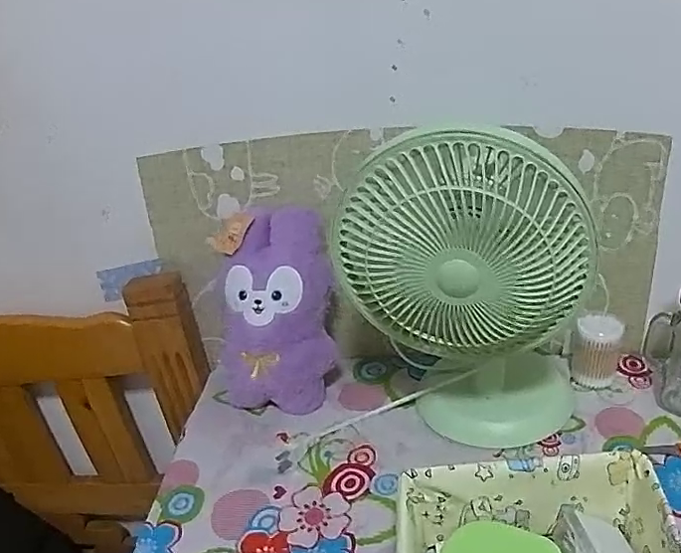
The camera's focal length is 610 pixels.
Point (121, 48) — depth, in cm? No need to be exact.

64 centimeters

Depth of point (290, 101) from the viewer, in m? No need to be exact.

0.66 meters

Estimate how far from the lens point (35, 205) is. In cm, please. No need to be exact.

74 centimeters

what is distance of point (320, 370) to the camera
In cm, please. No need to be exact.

68 centimeters

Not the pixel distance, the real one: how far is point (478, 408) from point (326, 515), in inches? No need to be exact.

8 inches

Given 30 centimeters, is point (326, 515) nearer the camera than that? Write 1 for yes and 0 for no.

0

